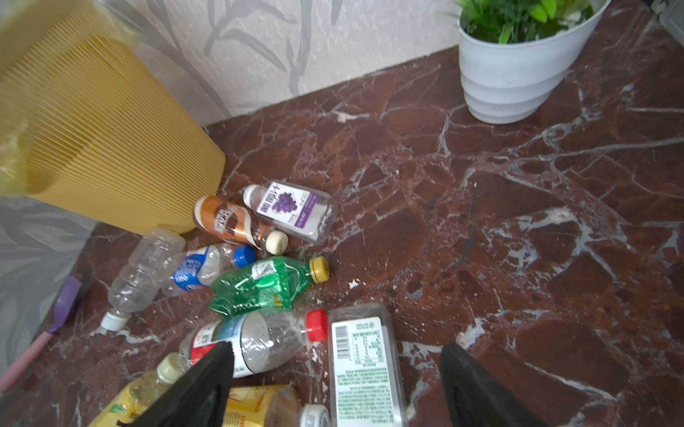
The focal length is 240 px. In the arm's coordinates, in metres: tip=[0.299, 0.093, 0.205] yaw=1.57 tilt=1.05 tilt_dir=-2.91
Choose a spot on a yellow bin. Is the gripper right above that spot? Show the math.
Yellow bin: pixel (122, 161)
Going straight down, the gripper lands at: (395, 360)
Gap right in the image ≈ -0.327 m
Gap up in the image ≈ 0.232 m
Image right, in the arm's axes = (cos(yaw), sin(yaw)) = (cos(1.57), sin(1.57)) = (0.001, 1.000)
Image up, in the arm's axes = (-sin(yaw), cos(yaw)) = (-1.000, 0.001)
Move = gap right * image right + gap up * image up = -0.327 * (0.001, 1.000) + 0.232 * (-1.000, 0.001) = (-0.232, -0.327) m
Goal = tip + move = (0.299, 0.093) + (-0.232, -0.327) = (0.067, -0.234) m
Distance to move = sqrt((-0.232)^2 + (-0.327)^2) = 0.401 m
Lined up (within 0.02 m)? 0.401 >= 0.02, so no
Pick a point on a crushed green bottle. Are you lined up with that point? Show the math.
Crushed green bottle: pixel (269, 283)
Going straight down, the gripper lands at: (395, 360)
Gap right in the image ≈ -0.151 m
Gap up in the image ≈ 0.084 m
Image right, in the arm's axes = (cos(yaw), sin(yaw)) = (cos(1.57), sin(1.57)) = (0.001, 1.000)
Image up, in the arm's axes = (-sin(yaw), cos(yaw)) = (-1.000, 0.001)
Move = gap right * image right + gap up * image up = -0.151 * (0.001, 1.000) + 0.084 * (-1.000, 0.001) = (-0.084, -0.151) m
Goal = tip + move = (0.299, 0.093) + (-0.084, -0.151) = (0.215, -0.058) m
Distance to move = sqrt((-0.084)^2 + (-0.151)^2) = 0.173 m
Lined up (within 0.02 m)? 0.173 >= 0.02, so no
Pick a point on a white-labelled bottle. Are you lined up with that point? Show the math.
White-labelled bottle: pixel (298, 208)
Going straight down, the gripper lands at: (395, 360)
Gap right in the image ≈ -0.111 m
Gap up in the image ≈ 0.179 m
Image right, in the arm's axes = (cos(yaw), sin(yaw)) = (cos(1.57), sin(1.57)) = (0.001, 1.000)
Image up, in the arm's axes = (-sin(yaw), cos(yaw)) = (-1.000, 0.001)
Move = gap right * image right + gap up * image up = -0.111 * (0.001, 1.000) + 0.179 * (-1.000, 0.001) = (-0.179, -0.111) m
Goal = tip + move = (0.299, 0.093) + (-0.179, -0.111) = (0.120, -0.018) m
Distance to move = sqrt((-0.179)^2 + (-0.111)^2) = 0.211 m
Lined up (within 0.02 m)? 0.211 >= 0.02, so no
